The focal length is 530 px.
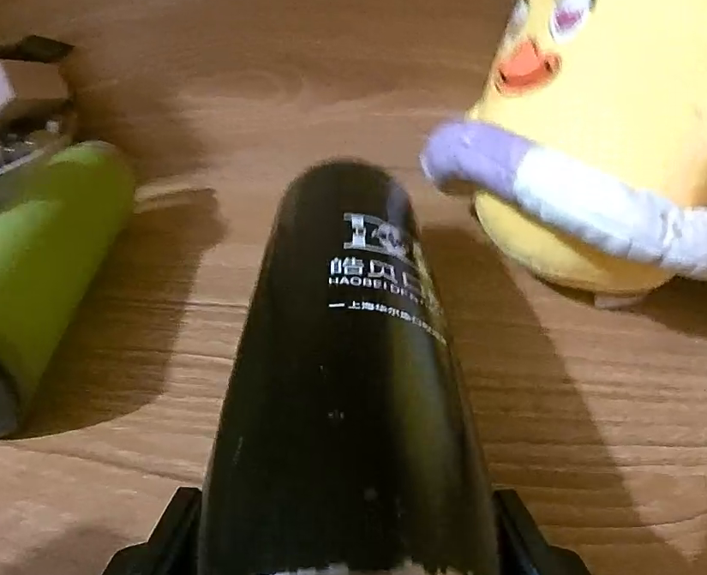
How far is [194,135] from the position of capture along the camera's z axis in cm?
36.9

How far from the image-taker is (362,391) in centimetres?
9.4

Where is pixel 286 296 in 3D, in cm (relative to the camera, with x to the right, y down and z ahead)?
(-1.6, 0.2, 12.3)

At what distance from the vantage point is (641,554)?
14.0 cm

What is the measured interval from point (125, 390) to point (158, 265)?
0.09m

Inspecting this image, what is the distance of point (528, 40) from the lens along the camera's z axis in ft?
0.68

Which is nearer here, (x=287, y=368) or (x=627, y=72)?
(x=287, y=368)

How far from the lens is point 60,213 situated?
8.79 inches

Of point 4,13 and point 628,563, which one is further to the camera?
point 4,13

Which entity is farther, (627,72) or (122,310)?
(122,310)

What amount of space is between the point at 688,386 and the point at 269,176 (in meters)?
0.29

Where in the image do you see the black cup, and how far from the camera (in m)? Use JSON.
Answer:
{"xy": [354, 384], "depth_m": 0.095}

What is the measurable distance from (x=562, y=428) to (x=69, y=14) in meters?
0.41

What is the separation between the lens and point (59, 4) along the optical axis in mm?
311

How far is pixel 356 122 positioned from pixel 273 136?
0.06 meters

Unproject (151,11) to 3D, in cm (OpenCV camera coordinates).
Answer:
(-13.7, -19.8, 31.6)

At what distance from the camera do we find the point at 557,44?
0.19m

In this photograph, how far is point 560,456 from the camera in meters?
0.17
